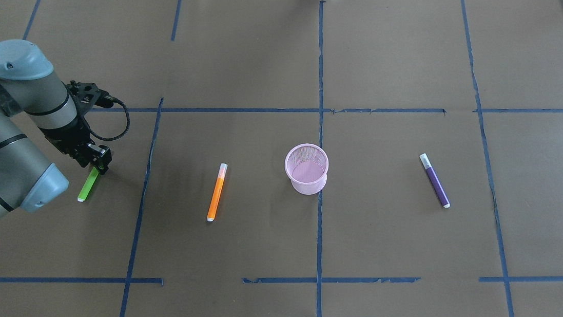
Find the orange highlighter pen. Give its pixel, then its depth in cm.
(214, 202), 80.3 cm
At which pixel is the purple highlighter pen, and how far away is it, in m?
(434, 180), 0.827 m
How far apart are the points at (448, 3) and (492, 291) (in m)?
0.76
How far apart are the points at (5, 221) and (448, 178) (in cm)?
99.5
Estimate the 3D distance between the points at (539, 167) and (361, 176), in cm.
42.5
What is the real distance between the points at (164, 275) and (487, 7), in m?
1.07
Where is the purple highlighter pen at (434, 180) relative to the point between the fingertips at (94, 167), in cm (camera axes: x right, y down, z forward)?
78.5, 2.9, -0.5
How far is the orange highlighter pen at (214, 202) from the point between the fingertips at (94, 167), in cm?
29.8
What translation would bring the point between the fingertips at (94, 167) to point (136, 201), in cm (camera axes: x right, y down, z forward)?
10.4, 7.7, -1.4
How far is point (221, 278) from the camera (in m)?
0.76
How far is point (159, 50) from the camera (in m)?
0.96
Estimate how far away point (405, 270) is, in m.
0.77
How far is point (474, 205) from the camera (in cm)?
81.8
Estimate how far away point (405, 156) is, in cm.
85.8
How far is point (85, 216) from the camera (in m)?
0.80
